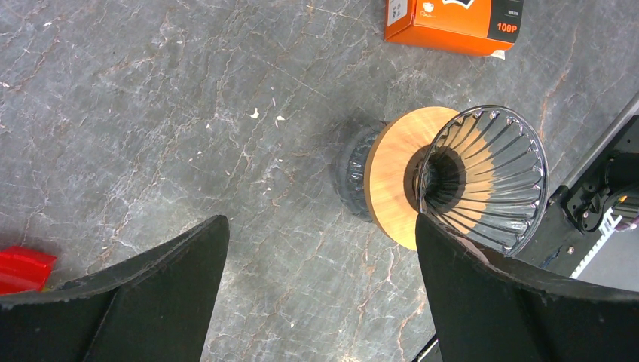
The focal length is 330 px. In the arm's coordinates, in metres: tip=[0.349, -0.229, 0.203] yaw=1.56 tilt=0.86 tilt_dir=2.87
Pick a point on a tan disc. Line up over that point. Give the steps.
Tan disc: at (400, 146)
Spot straight below the gripper: (268, 190)
Error right in the image ≈ 0.091 m
Error up in the image ≈ 0.039 m
Image right, in the arm's axes = (cos(yaw), sin(yaw)) = (cos(1.56), sin(1.56)) = (0.011, 1.000)
Image up, in the arm's axes = (-sin(yaw), cos(yaw)) = (-1.000, 0.011)
Move = error right × image right + error up × image up = 0.091 × (0.011, 1.000) + 0.039 × (-1.000, 0.011) = (-0.038, 0.091) m
New position = tip + move = (0.349, -0.229) + (-0.038, 0.091) = (0.311, -0.138) m
Length of the move = √((-0.038)² + 0.091²) = 0.099 m
Lined up before the move (within 0.02 m)? 0.099 ≥ 0.02, so no
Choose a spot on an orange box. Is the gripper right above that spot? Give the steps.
Orange box: at (466, 26)
Spot straight below the gripper: (268, 190)
Error right in the image ≈ 0.191 m
Error up in the image ≈ 0.160 m
Image right, in the arm's axes = (cos(yaw), sin(yaw)) = (cos(1.56), sin(1.56)) = (0.011, 1.000)
Image up, in the arm's axes = (-sin(yaw), cos(yaw)) = (-1.000, 0.011)
Move = error right × image right + error up × image up = 0.191 × (0.011, 1.000) + 0.160 × (-1.000, 0.011) = (-0.158, 0.193) m
New position = tip + move = (0.349, -0.229) + (-0.158, 0.193) = (0.191, -0.036) m
Length of the move = √((-0.158)² + 0.193²) = 0.249 m
Lined up (within 0.02 m)? 0.249 ≥ 0.02, so no
